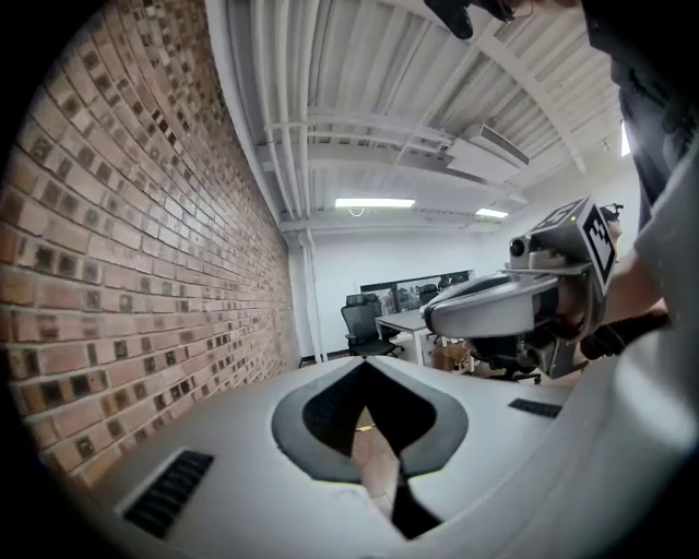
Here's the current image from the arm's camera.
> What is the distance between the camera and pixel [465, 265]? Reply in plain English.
Looking through the camera, pixel [465, 265] is about 4069 millimetres away.
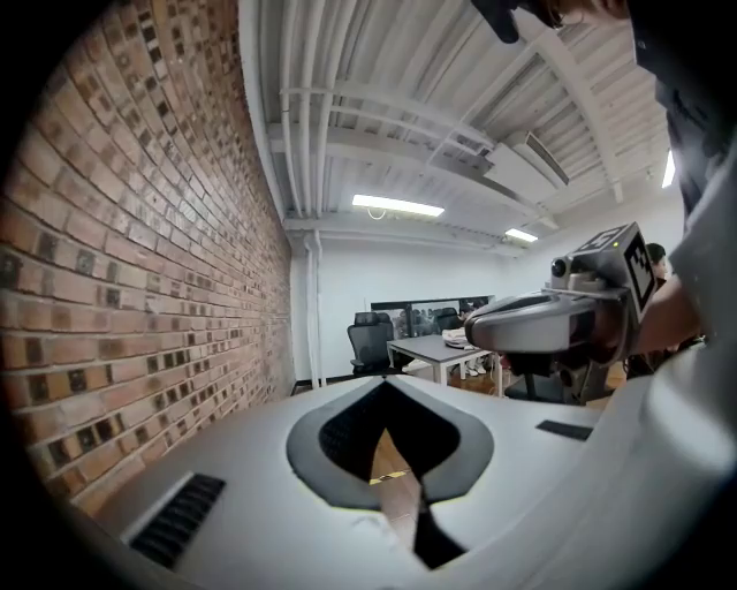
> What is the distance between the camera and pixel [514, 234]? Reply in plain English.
Looking through the camera, pixel [514, 234] is about 2961 millimetres away.
